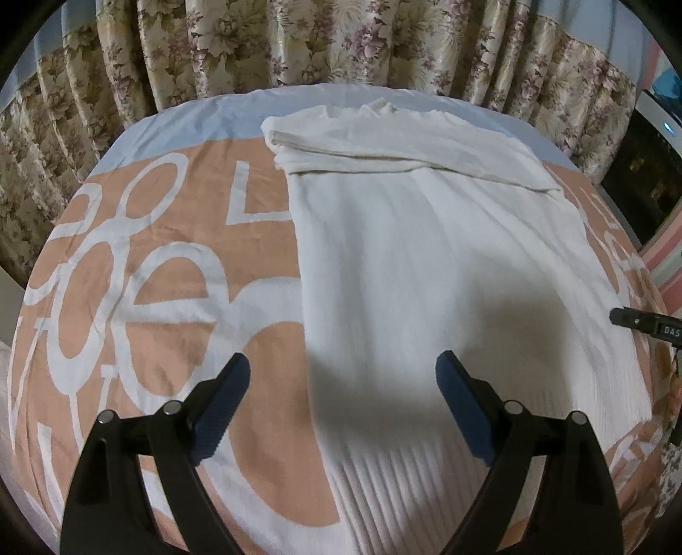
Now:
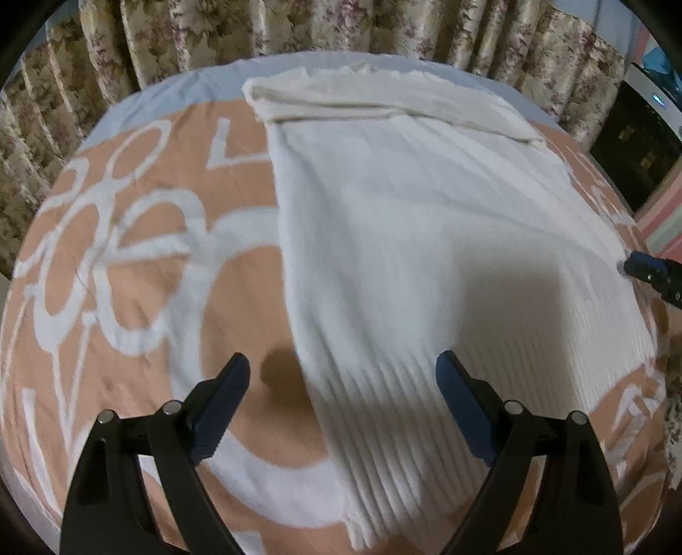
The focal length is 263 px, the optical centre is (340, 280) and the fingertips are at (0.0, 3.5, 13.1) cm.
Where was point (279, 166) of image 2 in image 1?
[300, 228]
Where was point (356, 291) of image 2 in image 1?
[370, 378]
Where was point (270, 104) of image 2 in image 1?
[291, 153]
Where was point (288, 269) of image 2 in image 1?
[310, 346]
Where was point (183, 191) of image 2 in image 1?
[202, 247]
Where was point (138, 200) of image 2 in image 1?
[155, 250]
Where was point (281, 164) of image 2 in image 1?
[303, 225]
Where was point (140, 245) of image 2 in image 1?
[159, 304]
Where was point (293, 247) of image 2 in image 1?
[314, 323]
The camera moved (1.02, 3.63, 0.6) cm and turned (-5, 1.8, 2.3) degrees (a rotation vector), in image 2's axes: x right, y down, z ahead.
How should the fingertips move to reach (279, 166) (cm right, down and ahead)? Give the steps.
In image 1: (300, 228)
Lens distortion: too large to triangulate
Depth ≈ 18.6 cm
Right of the camera ≈ -4.8 cm
Down from the camera ≈ -8.9 cm
From the fingertips = (right, down, depth) - fingertips = (-4.8, -8.9, 18.6) - (0.0, 3.5, 13.1) = (-4.8, -12.4, 5.5) cm
Between the fingers? no
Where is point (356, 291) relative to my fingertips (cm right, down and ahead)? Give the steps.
In image 1: (370, 378)
Lens distortion: too large to triangulate
Depth ≈ 14.8 cm
Right of the camera = (x - centre x) · depth / focal length = (356 - 340) · 14.8 / 263 = 0.9 cm
Down from the camera = (y - centre y) · depth / focal length = (291 - 280) · 14.8 / 263 = 0.6 cm
From the fingertips = (right, down, depth) - fingertips = (0.9, 0.6, 14.8) - (0.0, 3.5, 13.1) = (0.9, -2.9, 1.7) cm
Between the fingers? no
